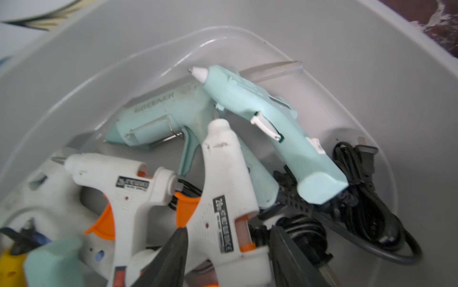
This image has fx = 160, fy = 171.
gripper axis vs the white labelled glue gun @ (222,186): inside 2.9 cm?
Yes.
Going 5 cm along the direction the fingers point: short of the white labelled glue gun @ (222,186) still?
No.
